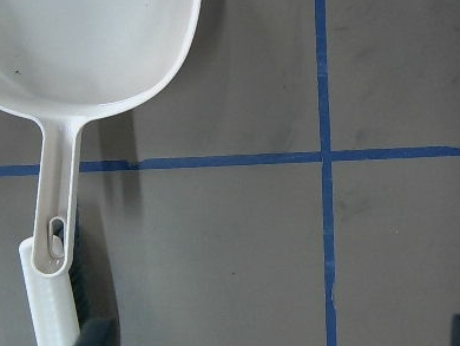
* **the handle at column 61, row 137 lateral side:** left
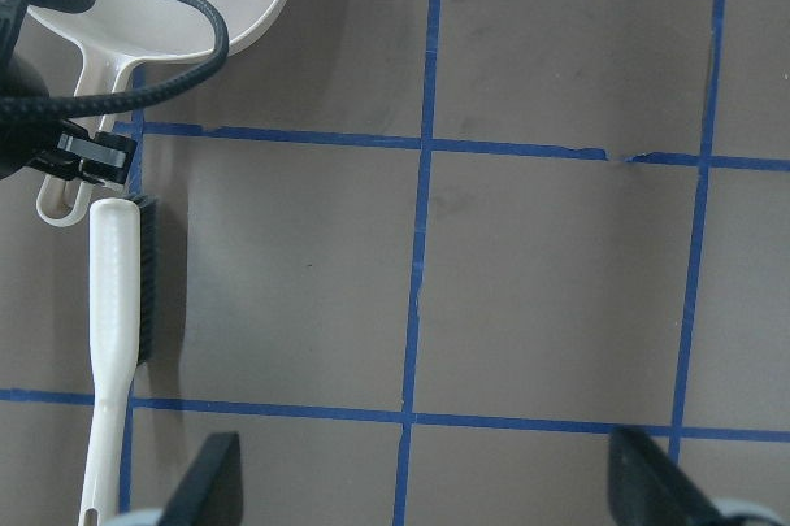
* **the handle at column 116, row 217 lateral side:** left
